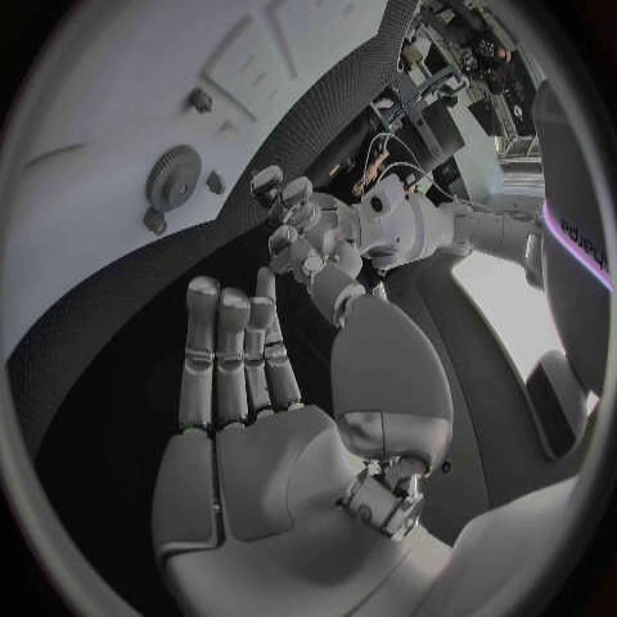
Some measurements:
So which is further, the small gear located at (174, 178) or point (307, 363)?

point (307, 363)

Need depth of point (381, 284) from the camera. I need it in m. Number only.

3.390

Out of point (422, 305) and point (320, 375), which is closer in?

point (320, 375)

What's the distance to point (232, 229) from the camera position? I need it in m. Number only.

0.419

